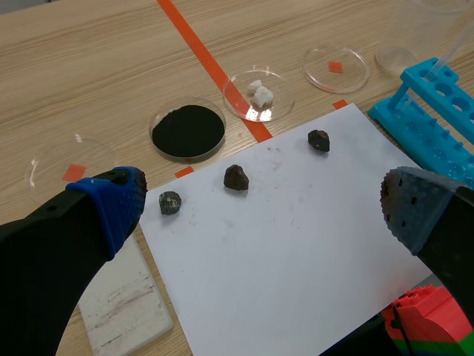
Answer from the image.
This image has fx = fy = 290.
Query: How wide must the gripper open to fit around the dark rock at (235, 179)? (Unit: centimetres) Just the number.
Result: 2.4
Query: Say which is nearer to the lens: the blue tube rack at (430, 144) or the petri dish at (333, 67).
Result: blue tube rack
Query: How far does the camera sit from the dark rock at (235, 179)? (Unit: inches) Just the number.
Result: 11.8
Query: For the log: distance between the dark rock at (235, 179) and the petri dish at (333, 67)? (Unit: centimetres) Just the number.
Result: 23.8
